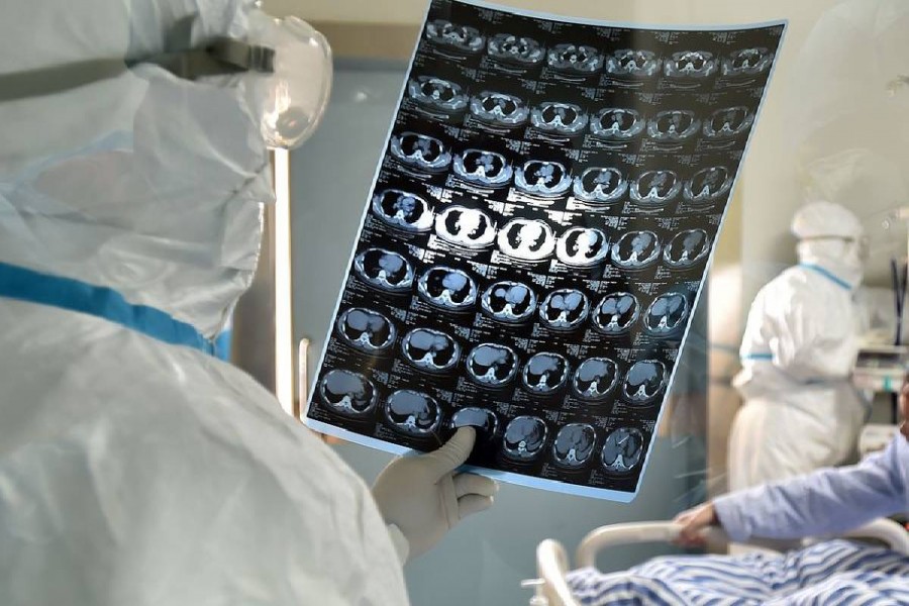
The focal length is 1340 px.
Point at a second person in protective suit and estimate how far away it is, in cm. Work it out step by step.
Position in the image: (801, 357)
Opposite edges: (775, 480), (833, 205)
Size in pixels = sqrt((833 - 775)^2 + (480 - 205)^2) = 281 px
Real size: about 98.0 cm
Depth = focal length * real size / size in pixels = 1340 * 98.0 / 281 = 467.3 cm
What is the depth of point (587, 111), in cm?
243.5
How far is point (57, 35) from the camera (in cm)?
164.0
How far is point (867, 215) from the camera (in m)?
4.66
